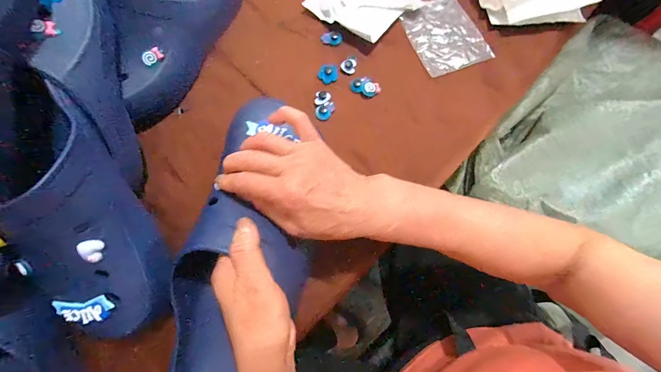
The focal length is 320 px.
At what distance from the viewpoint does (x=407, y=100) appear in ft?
1.285

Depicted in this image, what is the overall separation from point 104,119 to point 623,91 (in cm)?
105.6

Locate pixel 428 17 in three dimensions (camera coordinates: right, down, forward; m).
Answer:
(0.129, -0.222, 0.420)

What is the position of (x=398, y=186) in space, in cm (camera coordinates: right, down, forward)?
(5.8, 0.0, 27.3)

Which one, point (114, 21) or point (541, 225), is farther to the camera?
point (114, 21)

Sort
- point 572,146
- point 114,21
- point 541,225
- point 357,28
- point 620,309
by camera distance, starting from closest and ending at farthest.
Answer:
point 620,309, point 541,225, point 114,21, point 357,28, point 572,146

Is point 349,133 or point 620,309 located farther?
point 349,133

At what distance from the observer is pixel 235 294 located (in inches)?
9.14

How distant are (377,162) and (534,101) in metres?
0.514

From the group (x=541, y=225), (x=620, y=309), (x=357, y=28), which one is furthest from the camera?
(x=357, y=28)

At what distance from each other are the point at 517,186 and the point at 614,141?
9.48 inches

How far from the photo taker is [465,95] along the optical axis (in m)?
0.398

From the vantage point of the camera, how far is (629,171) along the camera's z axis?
0.659 meters

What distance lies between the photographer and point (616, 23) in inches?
31.72

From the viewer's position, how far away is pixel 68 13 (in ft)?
0.973

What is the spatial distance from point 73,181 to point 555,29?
0.555 metres

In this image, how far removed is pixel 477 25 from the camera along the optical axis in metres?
0.409

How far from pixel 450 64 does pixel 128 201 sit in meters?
0.396

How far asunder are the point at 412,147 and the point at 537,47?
21.1 centimetres

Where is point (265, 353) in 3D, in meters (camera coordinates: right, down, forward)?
(-0.047, 0.119, 0.227)

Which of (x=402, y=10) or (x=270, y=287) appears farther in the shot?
(x=402, y=10)

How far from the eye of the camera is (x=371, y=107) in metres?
0.394

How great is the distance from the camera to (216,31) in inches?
16.22
